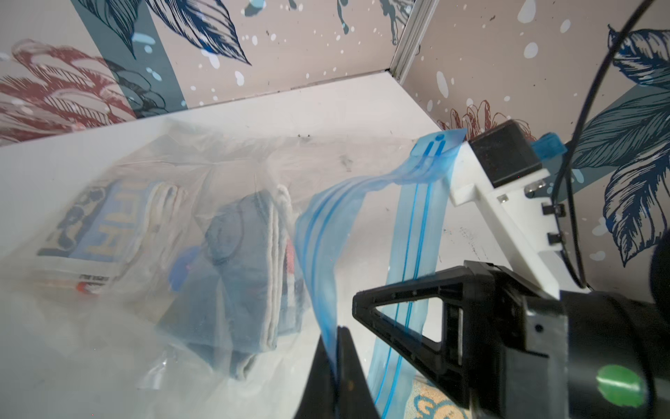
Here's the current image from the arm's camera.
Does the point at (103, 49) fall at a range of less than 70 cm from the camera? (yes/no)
yes
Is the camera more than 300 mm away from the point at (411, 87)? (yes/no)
yes
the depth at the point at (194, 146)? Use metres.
0.42 m
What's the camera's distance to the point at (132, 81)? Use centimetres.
40 cm
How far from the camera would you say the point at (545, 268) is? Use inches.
5 in
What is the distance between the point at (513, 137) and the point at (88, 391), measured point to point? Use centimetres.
43 cm
